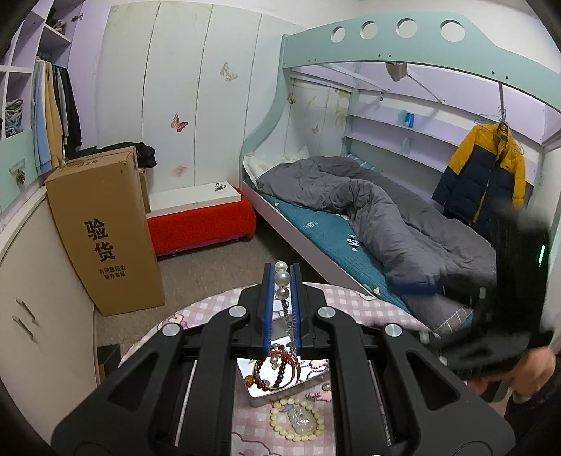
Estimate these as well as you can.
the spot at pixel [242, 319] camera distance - 7.5 cm
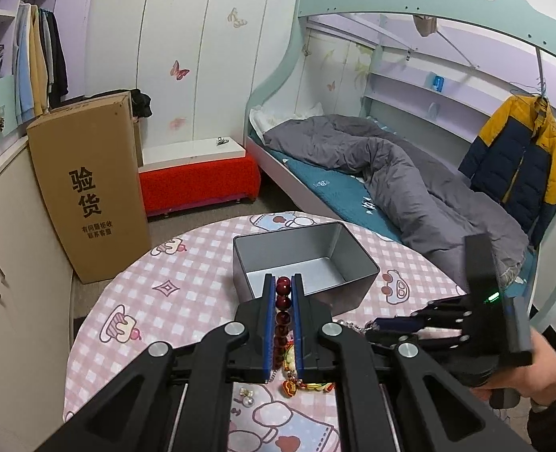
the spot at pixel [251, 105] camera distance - 158.0 cm
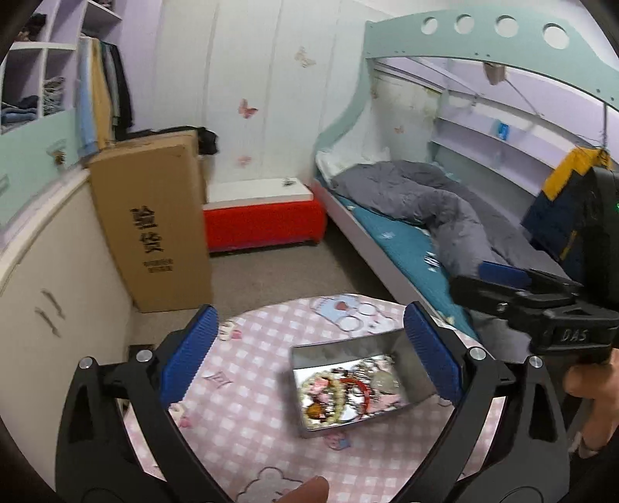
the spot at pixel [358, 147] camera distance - 171.3 cm
